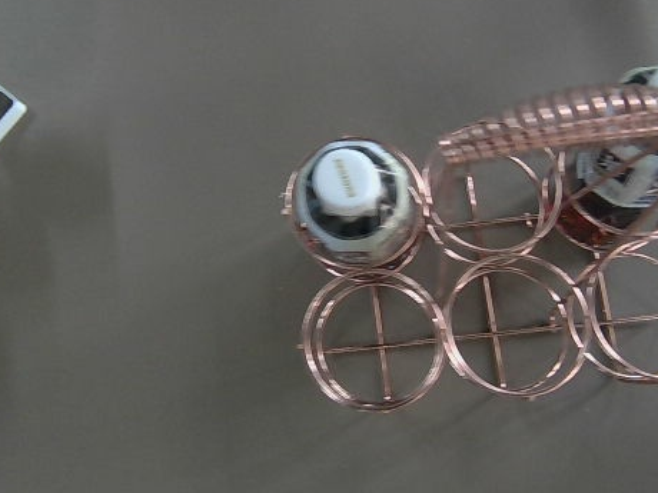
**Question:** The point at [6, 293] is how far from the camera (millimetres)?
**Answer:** 527 millimetres

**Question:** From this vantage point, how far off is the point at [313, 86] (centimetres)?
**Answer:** 53.4 centimetres

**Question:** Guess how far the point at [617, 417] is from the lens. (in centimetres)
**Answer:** 46.8 centimetres

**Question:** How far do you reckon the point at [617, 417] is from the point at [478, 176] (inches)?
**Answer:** 8.1 inches

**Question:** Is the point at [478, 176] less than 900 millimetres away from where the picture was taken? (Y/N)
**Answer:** Y

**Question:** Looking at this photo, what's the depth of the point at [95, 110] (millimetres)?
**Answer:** 548 millimetres

